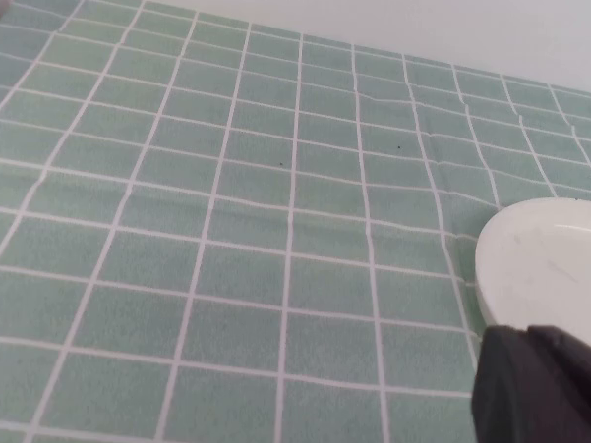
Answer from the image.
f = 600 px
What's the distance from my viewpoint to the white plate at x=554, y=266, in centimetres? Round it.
About 47 cm.
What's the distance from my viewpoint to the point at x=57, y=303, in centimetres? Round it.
About 37 cm.
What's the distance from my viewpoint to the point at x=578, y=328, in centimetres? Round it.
About 42 cm.
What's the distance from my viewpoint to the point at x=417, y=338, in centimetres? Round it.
About 39 cm.
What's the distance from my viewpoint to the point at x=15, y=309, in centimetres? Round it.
About 36 cm.
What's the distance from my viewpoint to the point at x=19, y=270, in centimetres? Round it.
About 39 cm.
